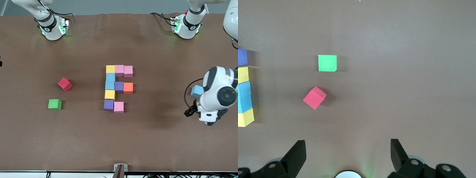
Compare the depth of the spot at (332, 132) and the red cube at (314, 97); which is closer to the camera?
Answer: The red cube at (314, 97).
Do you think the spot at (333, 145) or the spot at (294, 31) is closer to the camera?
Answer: The spot at (294, 31).
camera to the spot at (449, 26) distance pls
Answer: About 56.4 centimetres.
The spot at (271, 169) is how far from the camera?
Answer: About 9.8 centimetres.
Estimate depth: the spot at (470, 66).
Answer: About 60.6 centimetres.
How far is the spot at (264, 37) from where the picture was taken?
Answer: About 55.7 centimetres.
